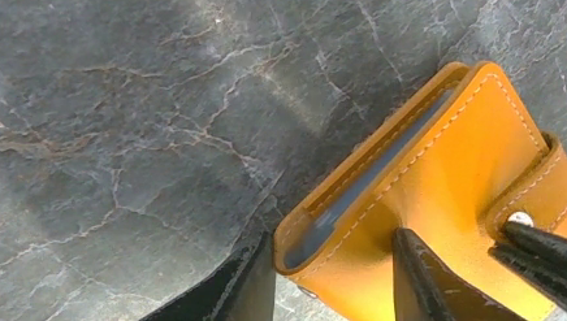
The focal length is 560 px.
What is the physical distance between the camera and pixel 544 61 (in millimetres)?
163

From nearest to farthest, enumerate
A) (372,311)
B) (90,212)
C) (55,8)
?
(55,8)
(90,212)
(372,311)

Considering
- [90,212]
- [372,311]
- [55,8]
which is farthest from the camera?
[372,311]

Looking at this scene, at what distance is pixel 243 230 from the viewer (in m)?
0.148

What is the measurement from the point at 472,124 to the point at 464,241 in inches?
1.46

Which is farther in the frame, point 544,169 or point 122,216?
point 544,169

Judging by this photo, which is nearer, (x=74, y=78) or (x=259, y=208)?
(x=74, y=78)

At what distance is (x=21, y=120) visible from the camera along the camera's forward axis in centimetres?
11.5

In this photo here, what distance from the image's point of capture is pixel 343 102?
0.141m

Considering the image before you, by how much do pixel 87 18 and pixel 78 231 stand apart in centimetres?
4.8

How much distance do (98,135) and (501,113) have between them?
3.82 inches

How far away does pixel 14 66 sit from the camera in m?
0.110

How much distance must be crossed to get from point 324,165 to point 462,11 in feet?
0.177

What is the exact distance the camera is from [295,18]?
0.415 ft

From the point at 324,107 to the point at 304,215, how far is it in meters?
0.029

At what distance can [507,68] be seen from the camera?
0.519 ft

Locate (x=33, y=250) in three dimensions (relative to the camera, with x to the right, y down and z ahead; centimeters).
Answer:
(-5.4, 2.0, 12.8)

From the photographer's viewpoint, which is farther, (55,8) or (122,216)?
(122,216)

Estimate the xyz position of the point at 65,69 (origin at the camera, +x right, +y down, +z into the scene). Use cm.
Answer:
(-4.2, -1.8, 11.3)

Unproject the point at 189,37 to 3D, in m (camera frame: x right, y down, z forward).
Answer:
(-0.019, -0.026, 0.119)

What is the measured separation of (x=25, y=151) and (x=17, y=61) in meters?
0.018

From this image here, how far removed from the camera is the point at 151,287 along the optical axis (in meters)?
0.145

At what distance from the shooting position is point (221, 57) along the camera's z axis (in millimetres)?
124
